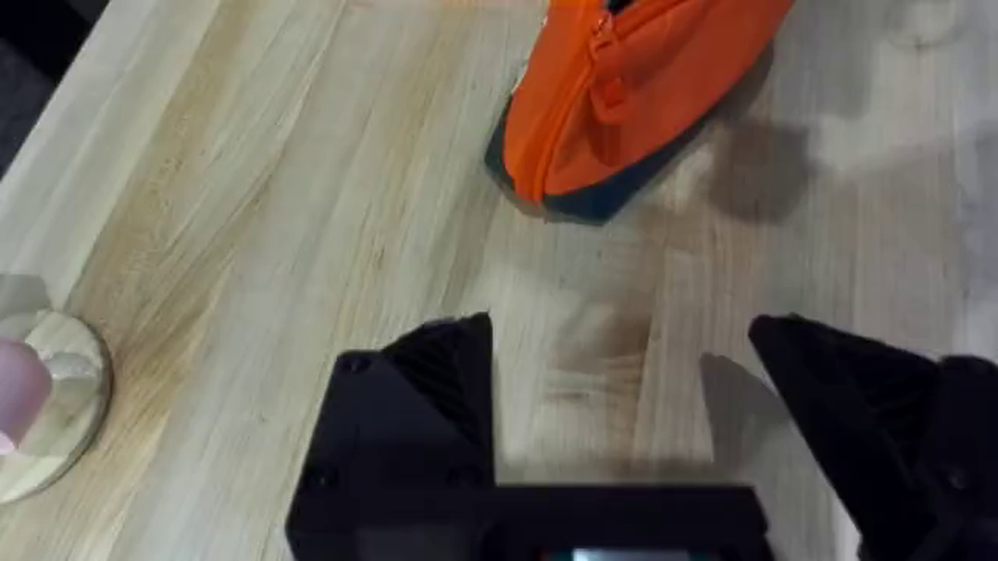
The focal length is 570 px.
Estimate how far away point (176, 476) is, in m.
0.280
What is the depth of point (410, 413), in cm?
13.3
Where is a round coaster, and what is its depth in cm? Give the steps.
Position in the image: (64, 342)
Edge pixels: (55, 312), (55, 479)
Apparent span = 479 - 312 = 167 px
Actual span ≈ 8.9 cm
Depth = focal length · actual span / apparent span = 570 · 8.9 / 167 = 30.4 cm
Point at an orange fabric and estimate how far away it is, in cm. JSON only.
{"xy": [632, 70], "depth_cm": 24.1}
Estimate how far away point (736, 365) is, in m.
0.268
